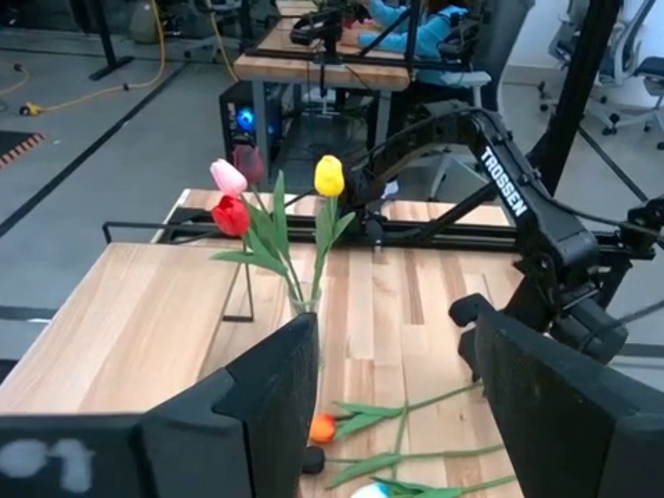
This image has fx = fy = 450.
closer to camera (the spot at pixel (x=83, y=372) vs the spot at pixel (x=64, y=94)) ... The spot at pixel (x=83, y=372).
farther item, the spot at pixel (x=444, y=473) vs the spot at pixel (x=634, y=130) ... The spot at pixel (x=634, y=130).
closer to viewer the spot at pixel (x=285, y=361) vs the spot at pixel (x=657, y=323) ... The spot at pixel (x=285, y=361).
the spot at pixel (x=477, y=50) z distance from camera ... 6.6 ft.
